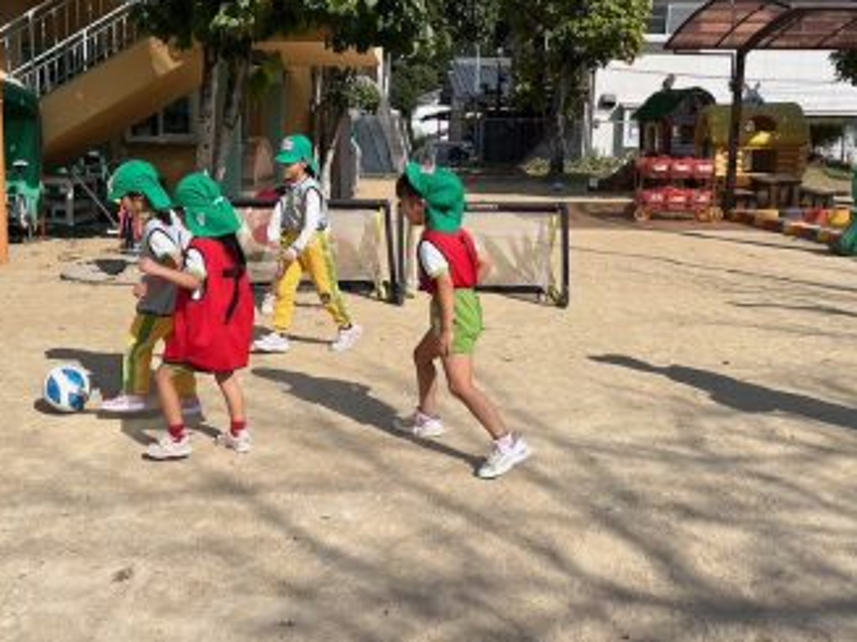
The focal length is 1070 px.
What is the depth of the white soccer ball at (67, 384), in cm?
556.2
